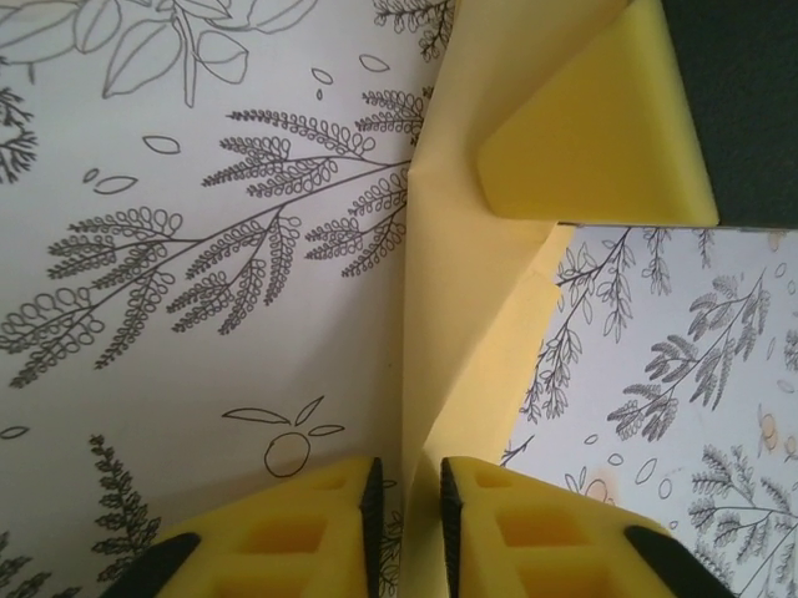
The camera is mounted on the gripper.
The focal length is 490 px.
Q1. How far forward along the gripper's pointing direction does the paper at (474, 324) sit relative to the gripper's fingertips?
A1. roughly 22 mm

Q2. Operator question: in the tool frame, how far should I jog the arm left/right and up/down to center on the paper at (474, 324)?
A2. right: 13 mm, then up: 22 mm

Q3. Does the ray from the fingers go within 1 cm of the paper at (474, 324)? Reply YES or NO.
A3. NO

